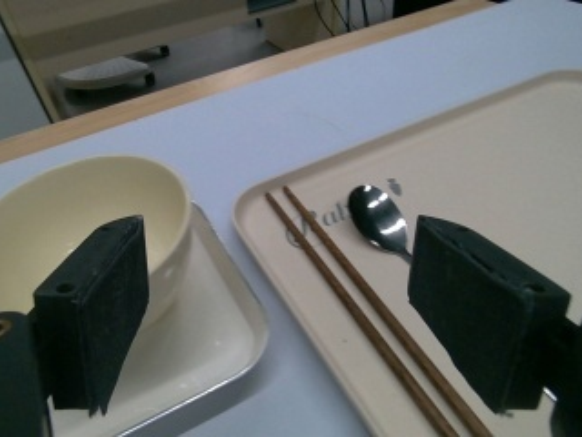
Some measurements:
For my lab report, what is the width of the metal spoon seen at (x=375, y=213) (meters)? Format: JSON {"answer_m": 0.028}
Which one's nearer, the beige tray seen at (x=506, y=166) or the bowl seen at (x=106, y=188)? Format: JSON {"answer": "bowl"}
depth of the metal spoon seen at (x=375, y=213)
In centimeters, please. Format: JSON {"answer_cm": 25.4}
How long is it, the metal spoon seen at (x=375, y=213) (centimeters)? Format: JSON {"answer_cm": 4.9}
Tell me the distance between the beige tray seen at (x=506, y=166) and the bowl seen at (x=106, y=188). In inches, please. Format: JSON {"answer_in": 11.6}
